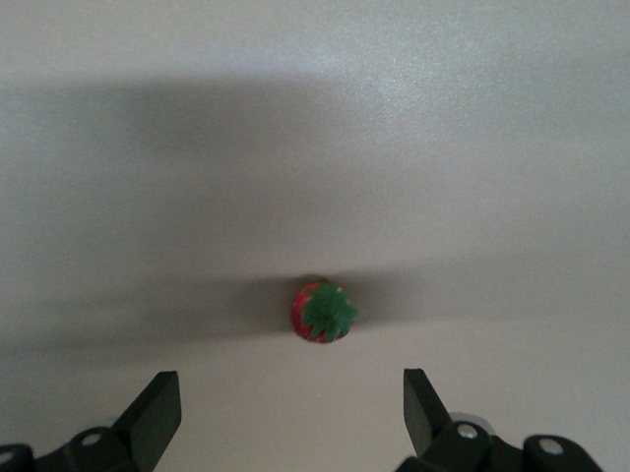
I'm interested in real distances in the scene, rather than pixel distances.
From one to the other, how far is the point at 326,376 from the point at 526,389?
0.124 meters

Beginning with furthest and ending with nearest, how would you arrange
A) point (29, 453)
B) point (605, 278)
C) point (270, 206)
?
1. point (605, 278)
2. point (270, 206)
3. point (29, 453)

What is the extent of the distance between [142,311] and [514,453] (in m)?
0.177

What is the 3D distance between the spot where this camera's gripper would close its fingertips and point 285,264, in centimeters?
5.7

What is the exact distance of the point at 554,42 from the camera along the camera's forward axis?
167 mm

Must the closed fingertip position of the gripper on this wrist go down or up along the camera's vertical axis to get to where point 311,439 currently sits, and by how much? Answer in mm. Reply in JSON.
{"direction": "down", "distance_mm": 66}

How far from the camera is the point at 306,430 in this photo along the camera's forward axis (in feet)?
0.765

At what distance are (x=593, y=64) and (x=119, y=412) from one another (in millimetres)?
306

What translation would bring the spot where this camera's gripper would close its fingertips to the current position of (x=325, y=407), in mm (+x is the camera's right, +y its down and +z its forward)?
(16, 43, 64)

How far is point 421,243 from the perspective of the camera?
196 millimetres

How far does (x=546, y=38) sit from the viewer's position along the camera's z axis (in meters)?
0.167

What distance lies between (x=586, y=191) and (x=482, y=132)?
0.213 ft

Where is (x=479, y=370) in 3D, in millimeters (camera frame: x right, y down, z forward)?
(97, 79, 225)

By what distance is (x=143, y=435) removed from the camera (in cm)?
11.8

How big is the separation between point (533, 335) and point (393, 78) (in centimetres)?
16.5

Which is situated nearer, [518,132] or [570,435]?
[518,132]

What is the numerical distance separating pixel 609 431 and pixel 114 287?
1.039ft

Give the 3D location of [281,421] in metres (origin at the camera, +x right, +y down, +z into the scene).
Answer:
(-0.022, 0.112, 0.230)

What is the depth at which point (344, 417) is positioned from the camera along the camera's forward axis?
23.2cm

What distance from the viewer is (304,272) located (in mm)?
198

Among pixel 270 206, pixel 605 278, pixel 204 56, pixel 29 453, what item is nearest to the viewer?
pixel 29 453

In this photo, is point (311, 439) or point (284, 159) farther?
point (311, 439)

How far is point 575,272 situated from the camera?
20.7cm

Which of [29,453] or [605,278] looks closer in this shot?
[29,453]

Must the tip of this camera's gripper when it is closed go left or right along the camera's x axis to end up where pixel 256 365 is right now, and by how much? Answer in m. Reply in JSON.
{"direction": "left", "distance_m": 0.024}

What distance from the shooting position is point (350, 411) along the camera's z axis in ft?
0.756

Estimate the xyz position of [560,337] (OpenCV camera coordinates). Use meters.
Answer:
(0.142, 0.059, 0.221)
